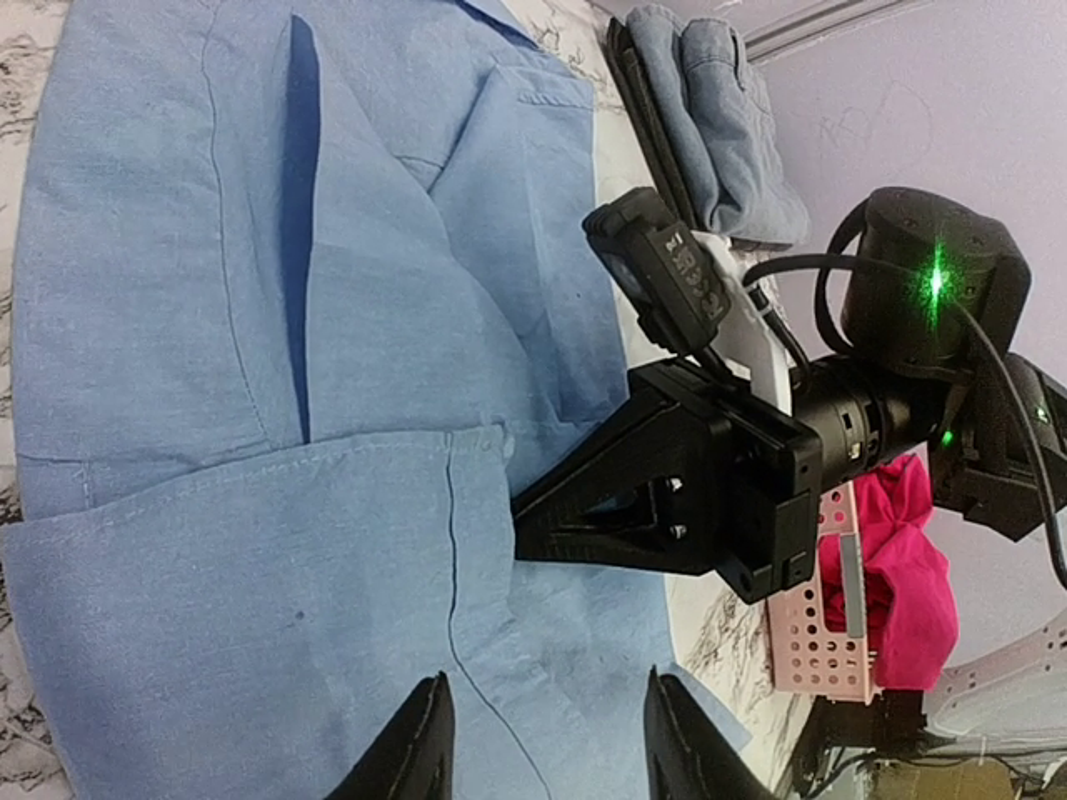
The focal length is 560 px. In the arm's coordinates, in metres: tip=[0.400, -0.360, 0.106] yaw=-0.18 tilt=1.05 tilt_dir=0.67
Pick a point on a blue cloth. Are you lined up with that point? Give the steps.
Blue cloth: pixel (317, 325)
Where the gripper would land, going straight down: (335, 649)
Error right in the picture ≈ -0.014 m
Error up in the picture ≈ 0.096 m
Picture right, in the arm's axes = (cos(yaw), sin(yaw)) = (cos(-0.18), sin(-0.18)) = (0.984, -0.179)
Picture up, in the arm's axes = (-sin(yaw), cos(yaw)) = (0.179, 0.984)
Move = error right · picture right + error up · picture up = -0.014 · (0.984, -0.179) + 0.096 · (0.179, 0.984) = (0.003, 0.097) m
New position = tip + move = (0.400, -0.360) + (0.003, 0.097) = (0.403, -0.263) m
Length of the move = √(0.003² + 0.097²) = 0.097 m
Lined up (within 0.02 m)? 0.097 ≥ 0.02, so no
